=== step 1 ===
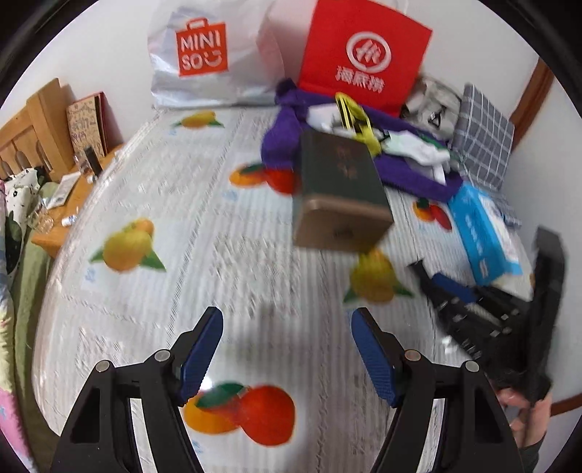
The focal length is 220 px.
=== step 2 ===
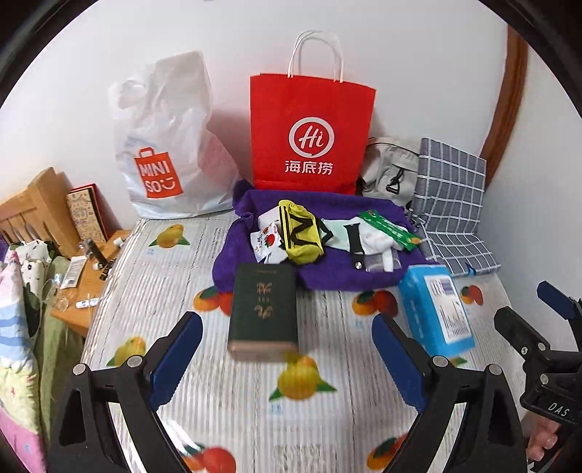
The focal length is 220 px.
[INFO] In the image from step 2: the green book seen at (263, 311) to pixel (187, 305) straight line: 0.14 m
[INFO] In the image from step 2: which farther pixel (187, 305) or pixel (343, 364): Pixel (187, 305)
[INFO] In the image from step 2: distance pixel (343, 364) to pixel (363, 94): 0.45 m
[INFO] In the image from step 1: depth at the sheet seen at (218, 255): 0.19 m
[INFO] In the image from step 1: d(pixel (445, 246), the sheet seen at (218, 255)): 0.29 m
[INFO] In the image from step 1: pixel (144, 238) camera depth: 0.19 m
